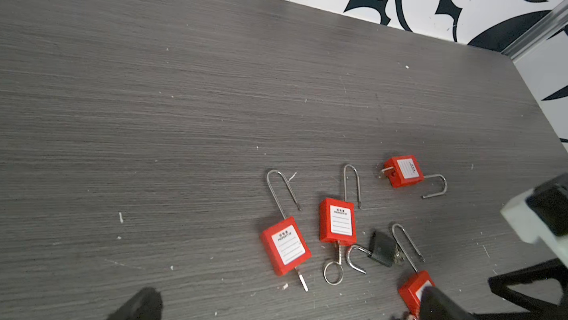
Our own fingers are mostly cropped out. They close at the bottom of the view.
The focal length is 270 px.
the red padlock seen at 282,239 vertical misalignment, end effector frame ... down: 4.6 inches
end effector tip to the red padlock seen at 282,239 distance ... 7.7 inches
